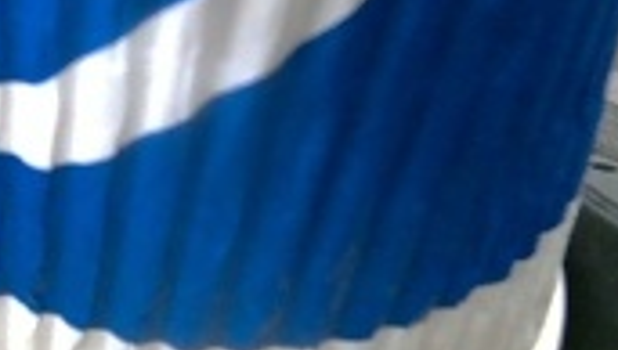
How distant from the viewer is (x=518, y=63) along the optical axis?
5.3cm

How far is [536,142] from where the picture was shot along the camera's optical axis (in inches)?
2.29

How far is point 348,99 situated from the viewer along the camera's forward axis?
0.161 ft

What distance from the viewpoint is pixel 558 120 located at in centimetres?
5.9

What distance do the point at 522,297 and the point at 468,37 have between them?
0.087ft

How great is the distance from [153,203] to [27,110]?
0.033 feet

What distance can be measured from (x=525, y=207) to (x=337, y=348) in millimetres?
17

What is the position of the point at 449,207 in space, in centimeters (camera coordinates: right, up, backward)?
(0.9, -0.2, -5.7)

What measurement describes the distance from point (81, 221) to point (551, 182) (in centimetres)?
3.4

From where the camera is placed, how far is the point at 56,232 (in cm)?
5.2

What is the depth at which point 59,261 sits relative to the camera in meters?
0.053

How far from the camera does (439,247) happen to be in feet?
0.191

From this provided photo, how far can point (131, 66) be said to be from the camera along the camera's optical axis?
0.046 metres

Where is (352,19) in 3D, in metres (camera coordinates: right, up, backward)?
(0.002, 0.009, -0.046)

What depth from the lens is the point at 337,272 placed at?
5.6cm

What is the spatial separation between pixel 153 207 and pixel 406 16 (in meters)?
0.020

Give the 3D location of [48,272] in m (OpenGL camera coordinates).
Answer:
(-0.019, -0.007, -0.054)
